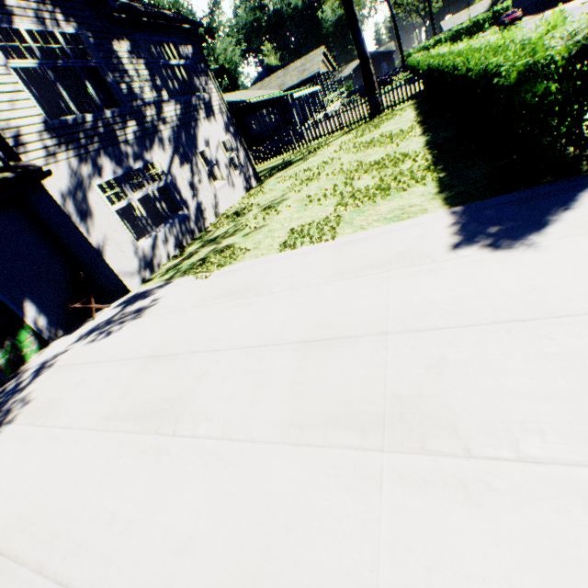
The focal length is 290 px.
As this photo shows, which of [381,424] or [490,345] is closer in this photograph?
[381,424]

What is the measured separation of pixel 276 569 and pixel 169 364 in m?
3.16

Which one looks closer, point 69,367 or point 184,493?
point 184,493

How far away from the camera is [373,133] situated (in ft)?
46.0

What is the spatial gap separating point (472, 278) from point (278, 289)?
2.80 meters

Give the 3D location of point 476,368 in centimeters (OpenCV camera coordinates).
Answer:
(151, 62, 244)

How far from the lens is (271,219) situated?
8844 mm

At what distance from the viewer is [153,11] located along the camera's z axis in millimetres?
10992

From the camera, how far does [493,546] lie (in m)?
1.59

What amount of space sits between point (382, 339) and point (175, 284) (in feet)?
19.2

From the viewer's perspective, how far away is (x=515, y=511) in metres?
1.66

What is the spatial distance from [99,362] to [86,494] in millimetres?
2953

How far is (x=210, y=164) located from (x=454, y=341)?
509 inches

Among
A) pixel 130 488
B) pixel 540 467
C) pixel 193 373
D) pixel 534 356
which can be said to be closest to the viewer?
pixel 540 467

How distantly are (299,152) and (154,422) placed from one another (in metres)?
19.4

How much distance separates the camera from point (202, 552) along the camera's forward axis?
2.13 metres

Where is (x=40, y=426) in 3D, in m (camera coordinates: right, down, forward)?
(-3.81, 2.00, 4.43)

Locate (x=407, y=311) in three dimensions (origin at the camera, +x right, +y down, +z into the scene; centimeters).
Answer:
(128, 20, 331)

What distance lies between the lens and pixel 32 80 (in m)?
7.19

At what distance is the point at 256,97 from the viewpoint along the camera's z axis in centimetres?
2562

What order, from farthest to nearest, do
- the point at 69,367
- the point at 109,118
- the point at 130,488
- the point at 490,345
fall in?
the point at 109,118, the point at 69,367, the point at 130,488, the point at 490,345

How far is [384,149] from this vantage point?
10328 millimetres

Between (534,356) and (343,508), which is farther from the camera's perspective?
(534,356)
